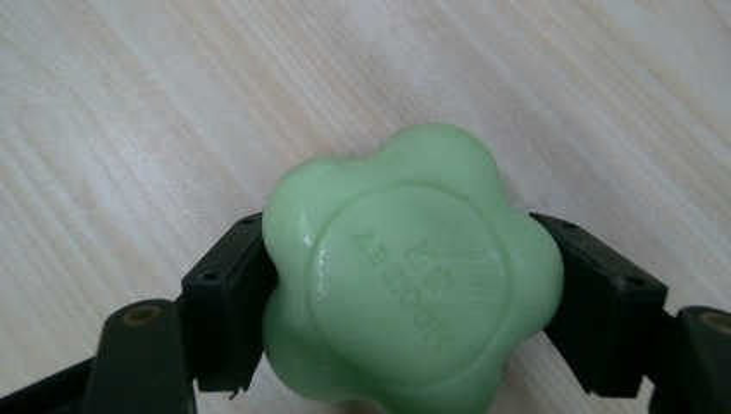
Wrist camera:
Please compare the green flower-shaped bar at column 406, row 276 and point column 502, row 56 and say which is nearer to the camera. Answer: green flower-shaped bar at column 406, row 276
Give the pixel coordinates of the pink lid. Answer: Can't see any pink lid.
